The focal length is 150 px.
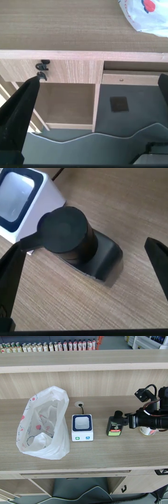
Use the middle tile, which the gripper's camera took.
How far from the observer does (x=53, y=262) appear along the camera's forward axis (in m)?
0.235

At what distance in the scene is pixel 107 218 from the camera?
0.758 feet

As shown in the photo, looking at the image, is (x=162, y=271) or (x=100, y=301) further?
(x=100, y=301)

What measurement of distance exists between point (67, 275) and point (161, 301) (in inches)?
4.94

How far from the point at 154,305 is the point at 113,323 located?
55 millimetres

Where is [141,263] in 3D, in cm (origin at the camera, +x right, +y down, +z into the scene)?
(7.6, 1.4, 20.7)

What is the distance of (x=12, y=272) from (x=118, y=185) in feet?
0.699

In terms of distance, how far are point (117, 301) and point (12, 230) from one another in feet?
0.548

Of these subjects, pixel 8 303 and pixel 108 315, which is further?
pixel 108 315

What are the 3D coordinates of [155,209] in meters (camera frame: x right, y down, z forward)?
(0.098, -0.059, 0.217)

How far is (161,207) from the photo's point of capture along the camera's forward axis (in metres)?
0.216

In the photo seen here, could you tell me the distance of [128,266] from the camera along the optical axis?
21.0 cm

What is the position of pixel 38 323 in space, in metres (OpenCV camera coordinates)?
(-0.066, 0.103, 0.216)

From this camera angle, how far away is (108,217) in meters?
0.231

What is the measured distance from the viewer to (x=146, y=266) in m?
0.205

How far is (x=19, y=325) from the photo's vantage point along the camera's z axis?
0.221 meters

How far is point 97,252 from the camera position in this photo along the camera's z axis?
11.7 cm

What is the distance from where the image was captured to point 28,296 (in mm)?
230

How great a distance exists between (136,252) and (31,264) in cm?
16.0

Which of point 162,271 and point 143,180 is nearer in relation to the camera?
point 162,271

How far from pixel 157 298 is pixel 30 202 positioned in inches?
7.97
